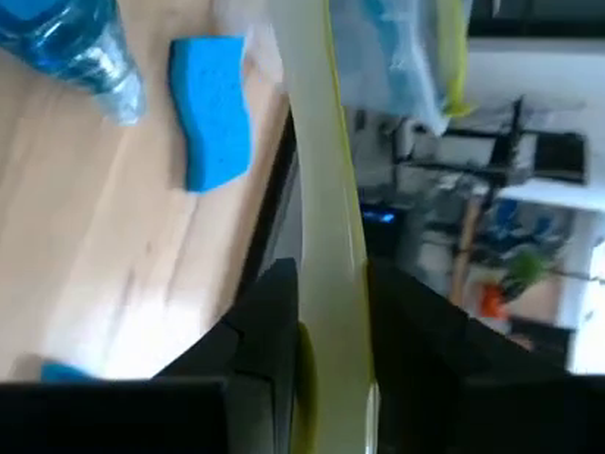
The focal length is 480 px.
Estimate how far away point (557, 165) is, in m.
3.053
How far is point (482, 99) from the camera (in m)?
4.551
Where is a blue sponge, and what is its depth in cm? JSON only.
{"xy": [204, 69], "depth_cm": 31.5}
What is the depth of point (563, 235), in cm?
409.3
